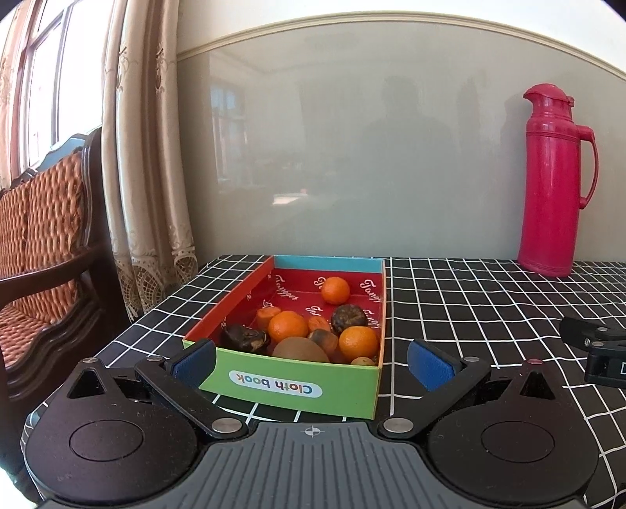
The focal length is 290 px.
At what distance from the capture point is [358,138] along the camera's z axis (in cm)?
53.8

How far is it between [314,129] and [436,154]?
25.3 centimetres

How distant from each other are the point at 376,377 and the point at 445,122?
521 millimetres

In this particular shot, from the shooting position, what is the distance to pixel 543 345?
0.820 feet

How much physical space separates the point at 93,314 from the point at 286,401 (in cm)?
65.2

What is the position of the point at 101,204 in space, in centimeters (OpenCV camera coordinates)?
(-53.7, -16.8, 58.4)

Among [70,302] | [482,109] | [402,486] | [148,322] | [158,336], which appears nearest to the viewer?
[402,486]

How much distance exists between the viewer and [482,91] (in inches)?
17.25

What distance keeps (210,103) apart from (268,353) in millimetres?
586

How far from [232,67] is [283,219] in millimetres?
385

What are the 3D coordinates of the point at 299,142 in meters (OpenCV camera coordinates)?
(-0.028, -0.265, 0.565)

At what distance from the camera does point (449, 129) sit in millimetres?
488

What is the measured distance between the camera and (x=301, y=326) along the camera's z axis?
0.281m

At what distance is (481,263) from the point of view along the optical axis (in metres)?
0.504

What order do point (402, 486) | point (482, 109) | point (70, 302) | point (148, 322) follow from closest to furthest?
point (402, 486), point (148, 322), point (482, 109), point (70, 302)

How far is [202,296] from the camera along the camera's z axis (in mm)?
429

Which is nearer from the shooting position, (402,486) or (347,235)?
(402,486)

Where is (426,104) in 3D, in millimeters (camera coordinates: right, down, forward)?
(224, -328, 481)

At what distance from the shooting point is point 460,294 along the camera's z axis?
0.395 meters

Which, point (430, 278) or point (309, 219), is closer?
point (430, 278)

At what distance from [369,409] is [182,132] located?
2.299ft

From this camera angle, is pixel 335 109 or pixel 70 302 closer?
pixel 335 109

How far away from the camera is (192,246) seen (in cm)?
64.1
